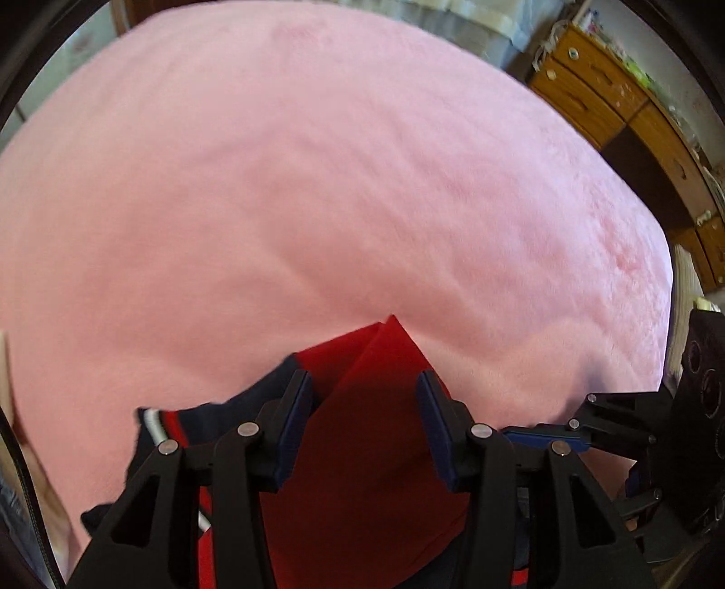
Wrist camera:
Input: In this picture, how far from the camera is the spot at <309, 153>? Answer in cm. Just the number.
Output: 16.8
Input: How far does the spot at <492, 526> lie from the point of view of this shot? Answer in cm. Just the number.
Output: 4.1
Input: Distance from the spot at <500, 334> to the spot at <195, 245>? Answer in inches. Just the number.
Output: 7.5
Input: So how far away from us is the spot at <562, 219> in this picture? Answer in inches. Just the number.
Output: 7.4
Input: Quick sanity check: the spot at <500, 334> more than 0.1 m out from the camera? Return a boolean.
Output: true
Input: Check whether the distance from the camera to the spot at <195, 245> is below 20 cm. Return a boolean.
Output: true
